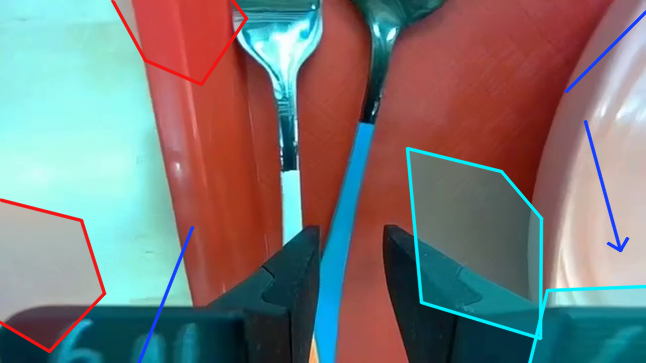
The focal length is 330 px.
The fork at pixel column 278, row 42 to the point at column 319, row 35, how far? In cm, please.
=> 1.3cm
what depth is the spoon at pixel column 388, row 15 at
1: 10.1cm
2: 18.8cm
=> 1
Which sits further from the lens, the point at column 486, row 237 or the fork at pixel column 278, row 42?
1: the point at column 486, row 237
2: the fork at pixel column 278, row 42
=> 1
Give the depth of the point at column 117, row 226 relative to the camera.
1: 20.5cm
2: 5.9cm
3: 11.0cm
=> 3
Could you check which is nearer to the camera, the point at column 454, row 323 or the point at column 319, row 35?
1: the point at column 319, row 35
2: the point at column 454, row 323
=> 2
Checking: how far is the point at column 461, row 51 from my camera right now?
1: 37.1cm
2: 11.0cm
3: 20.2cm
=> 2
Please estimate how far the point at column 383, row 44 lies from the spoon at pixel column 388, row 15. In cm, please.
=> 0.8cm
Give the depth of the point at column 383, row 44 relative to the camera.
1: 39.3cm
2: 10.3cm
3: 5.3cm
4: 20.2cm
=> 2
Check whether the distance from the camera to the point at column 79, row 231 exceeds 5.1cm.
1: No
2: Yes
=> 2
